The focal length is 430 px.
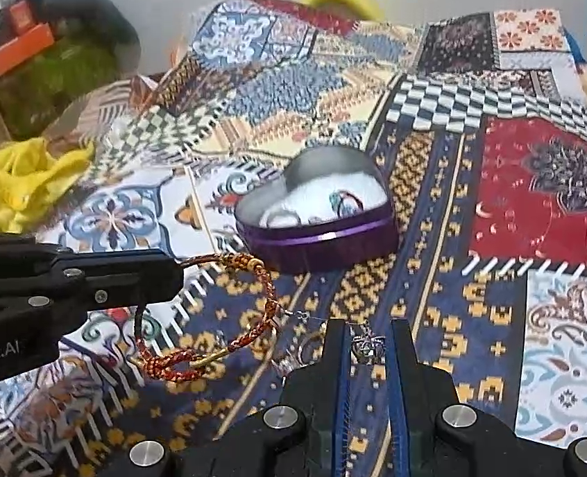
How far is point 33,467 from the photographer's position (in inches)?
6.27

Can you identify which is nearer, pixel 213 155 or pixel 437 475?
pixel 437 475

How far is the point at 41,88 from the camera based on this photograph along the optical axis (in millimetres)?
1413

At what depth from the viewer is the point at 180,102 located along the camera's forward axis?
2.047 feet

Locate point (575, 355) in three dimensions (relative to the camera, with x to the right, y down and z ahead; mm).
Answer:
(123, 54, 156)

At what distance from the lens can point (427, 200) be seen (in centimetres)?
27.5

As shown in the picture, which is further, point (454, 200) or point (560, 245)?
point (454, 200)

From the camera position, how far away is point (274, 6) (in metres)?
0.745

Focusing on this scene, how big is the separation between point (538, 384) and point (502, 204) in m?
0.133

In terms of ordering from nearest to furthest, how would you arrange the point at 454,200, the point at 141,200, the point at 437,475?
1. the point at 437,475
2. the point at 454,200
3. the point at 141,200

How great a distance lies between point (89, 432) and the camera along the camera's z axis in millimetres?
182

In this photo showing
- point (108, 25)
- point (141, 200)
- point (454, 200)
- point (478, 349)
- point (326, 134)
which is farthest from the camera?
point (108, 25)

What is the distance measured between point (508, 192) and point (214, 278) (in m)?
0.198

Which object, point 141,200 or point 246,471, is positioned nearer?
point 246,471

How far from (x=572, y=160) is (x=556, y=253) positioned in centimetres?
11.1

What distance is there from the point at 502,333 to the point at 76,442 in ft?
0.698

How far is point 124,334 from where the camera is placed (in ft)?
0.749

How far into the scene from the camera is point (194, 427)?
188 mm

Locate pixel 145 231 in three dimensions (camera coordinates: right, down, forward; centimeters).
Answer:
(-11.2, -0.4, 31.0)

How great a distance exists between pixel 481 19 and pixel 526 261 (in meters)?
0.661

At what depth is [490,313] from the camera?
0.618 feet

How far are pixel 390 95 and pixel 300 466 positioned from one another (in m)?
0.369

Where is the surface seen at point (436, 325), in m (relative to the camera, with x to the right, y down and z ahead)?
(0.067, 0.042, 0.194)
